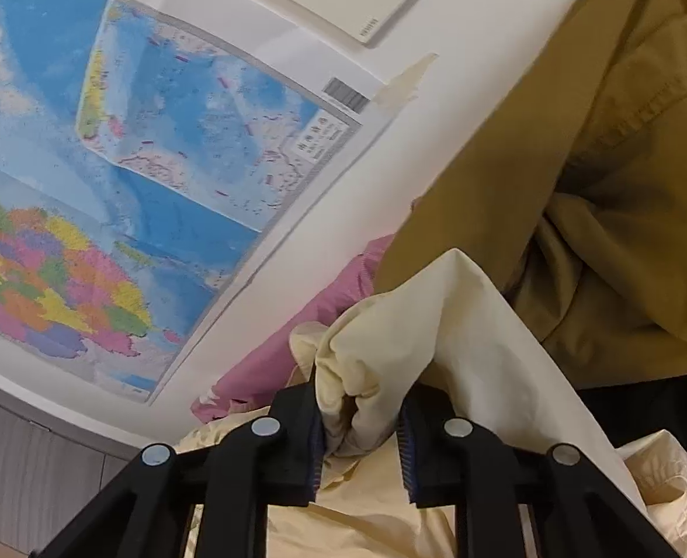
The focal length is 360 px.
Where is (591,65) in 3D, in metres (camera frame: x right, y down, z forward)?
(0.105, -0.091, 0.104)

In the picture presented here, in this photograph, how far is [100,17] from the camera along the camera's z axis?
0.135 meters

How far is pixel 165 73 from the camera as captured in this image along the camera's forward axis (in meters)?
0.173

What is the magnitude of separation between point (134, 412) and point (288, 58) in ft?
3.437

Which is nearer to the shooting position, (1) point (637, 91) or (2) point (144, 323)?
(1) point (637, 91)

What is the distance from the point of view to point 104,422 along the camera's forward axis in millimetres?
1108

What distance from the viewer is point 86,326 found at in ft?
1.494

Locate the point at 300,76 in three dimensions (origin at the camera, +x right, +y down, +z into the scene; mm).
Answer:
(-26, -115, 180)

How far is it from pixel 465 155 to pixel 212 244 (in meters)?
0.225

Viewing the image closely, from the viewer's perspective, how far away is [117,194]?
9.87 inches

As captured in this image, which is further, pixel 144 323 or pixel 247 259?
pixel 144 323

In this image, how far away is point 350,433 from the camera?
0.092m

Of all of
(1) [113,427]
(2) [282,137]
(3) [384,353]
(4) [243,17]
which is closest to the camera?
(3) [384,353]

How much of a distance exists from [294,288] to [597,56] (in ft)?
1.022

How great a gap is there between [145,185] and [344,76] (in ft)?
0.575

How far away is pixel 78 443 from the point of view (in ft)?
3.639

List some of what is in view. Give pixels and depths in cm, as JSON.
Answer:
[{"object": "mustard-brown garment", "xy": [647, 188], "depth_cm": 10.0}, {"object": "cream jacket", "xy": [413, 335], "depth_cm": 9.4}, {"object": "map", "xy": [92, 159], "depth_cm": 22.0}]

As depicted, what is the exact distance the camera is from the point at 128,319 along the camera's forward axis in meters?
0.423
